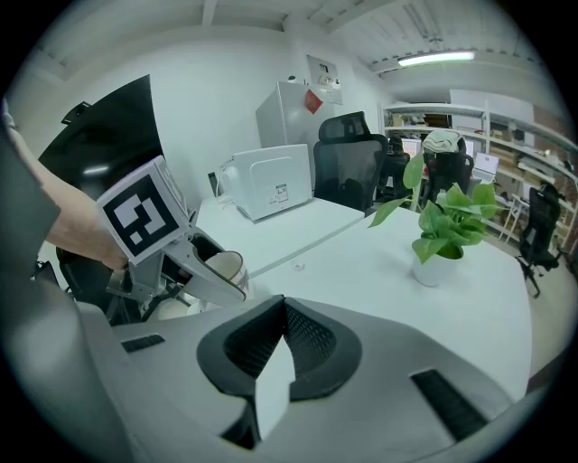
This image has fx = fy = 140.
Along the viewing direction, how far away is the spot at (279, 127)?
83.9 cm.

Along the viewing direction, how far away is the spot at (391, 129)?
195.2 cm.

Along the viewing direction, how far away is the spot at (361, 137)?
62.3 cm.

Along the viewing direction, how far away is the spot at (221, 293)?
13.9 cm.

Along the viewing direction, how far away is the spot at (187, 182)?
105.4 cm.

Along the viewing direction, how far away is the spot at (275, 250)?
35.3 cm.

